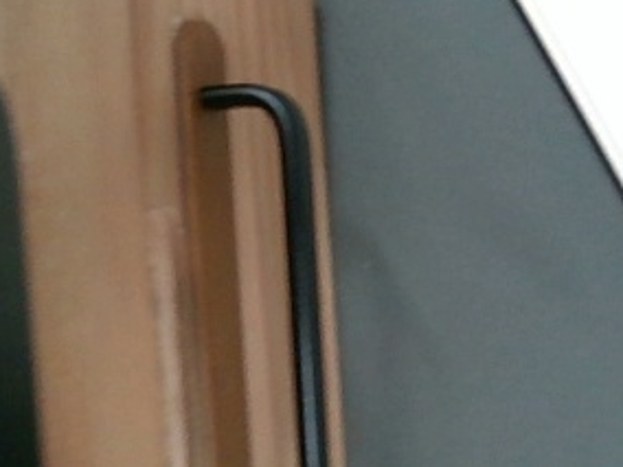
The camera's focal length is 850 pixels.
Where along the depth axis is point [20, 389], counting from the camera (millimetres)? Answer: It's 128 mm away.
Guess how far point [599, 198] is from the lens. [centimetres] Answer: It's roughly 35.9 cm from the lens.
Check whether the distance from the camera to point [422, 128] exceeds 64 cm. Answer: nope
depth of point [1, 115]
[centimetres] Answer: The depth is 13.2 cm.
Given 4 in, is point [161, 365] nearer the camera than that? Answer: nope
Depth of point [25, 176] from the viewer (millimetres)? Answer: 184 mm.
